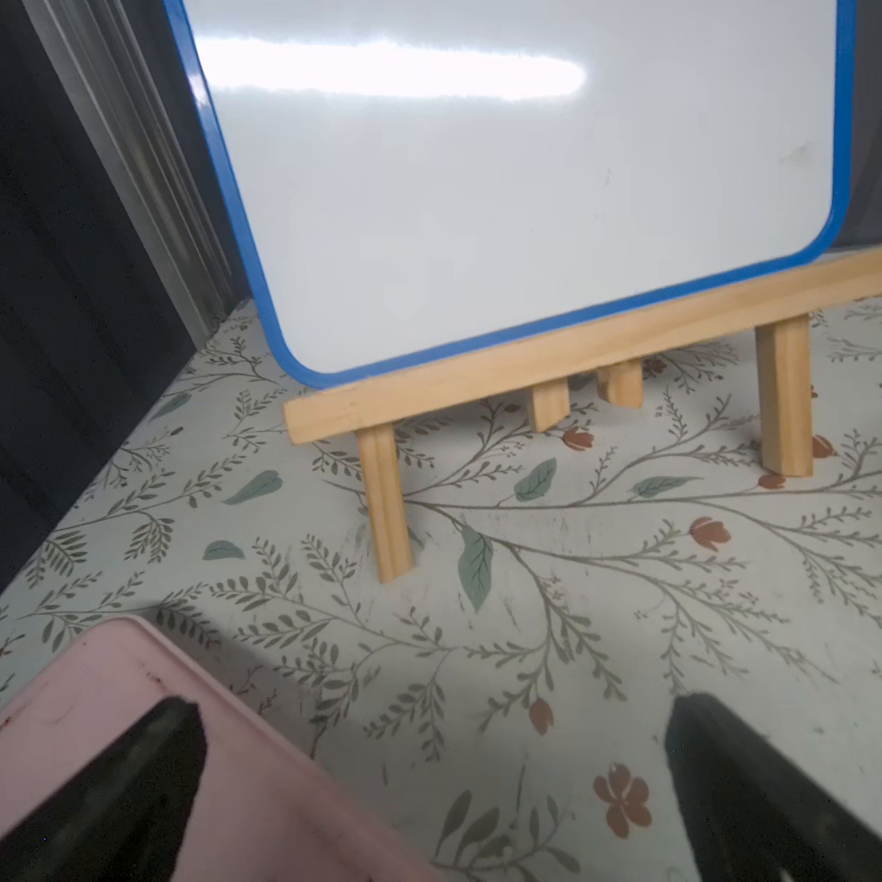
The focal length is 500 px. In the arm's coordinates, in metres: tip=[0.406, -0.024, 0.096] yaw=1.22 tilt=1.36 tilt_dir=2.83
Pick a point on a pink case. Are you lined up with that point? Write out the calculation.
Pink case: at (275, 825)
Going straight down, the gripper lands at: (475, 849)
Error right in the picture ≈ -0.050 m
Error up in the picture ≈ -0.001 m
Picture right, in the arm's axes = (cos(yaw), sin(yaw)) = (cos(1.22), sin(1.22)) = (0.344, 0.939)
Picture up, in the arm's axes = (-sin(yaw), cos(yaw)) = (-0.939, 0.344)
Move = error right · picture right + error up · picture up = -0.050 · (0.344, 0.939) + (-0.001) · (-0.939, 0.344) = (-0.016, -0.047) m
Target = tip + move = (0.406, -0.024) + (-0.016, -0.047) = (0.390, -0.071) m
Distance to move = √((-0.016)² + (-0.047)²) = 0.050 m
Lined up (within 0.02 m)? 0.050 ≥ 0.02, so no
